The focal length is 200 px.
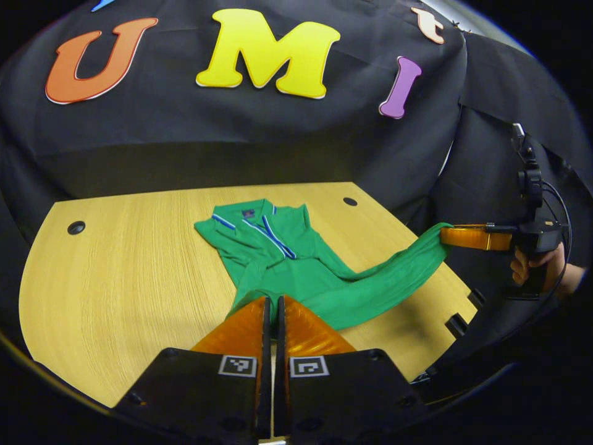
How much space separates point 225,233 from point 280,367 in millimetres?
323

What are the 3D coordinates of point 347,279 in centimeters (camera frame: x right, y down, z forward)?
(9.8, 12.1, 35.1)

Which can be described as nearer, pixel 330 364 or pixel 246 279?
pixel 330 364

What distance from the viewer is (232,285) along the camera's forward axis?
293 mm

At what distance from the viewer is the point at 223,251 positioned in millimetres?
333

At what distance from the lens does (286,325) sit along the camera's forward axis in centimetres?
10.1

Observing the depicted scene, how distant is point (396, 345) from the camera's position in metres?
0.26

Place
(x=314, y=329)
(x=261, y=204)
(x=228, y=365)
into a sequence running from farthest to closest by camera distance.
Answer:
1. (x=261, y=204)
2. (x=314, y=329)
3. (x=228, y=365)

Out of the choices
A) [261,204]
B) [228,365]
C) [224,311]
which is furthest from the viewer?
[261,204]

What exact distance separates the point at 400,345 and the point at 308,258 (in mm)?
276

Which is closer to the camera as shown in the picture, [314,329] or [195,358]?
[195,358]

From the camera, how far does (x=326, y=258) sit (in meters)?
0.39

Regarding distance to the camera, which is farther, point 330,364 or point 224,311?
point 224,311

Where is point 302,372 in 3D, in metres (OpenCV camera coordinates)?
(0.005, 0.065, 0.054)

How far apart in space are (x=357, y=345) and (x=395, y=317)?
11.4cm

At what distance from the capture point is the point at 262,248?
1.177 ft

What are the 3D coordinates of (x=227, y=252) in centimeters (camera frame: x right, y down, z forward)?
(-12.1, 6.1, 33.1)

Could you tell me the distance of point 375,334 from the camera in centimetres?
27.8

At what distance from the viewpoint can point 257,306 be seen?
118 mm

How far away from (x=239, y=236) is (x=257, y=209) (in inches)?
3.71

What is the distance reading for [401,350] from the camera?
0.26 m

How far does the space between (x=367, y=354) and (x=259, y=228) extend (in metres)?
0.35

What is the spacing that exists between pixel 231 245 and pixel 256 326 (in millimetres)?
269
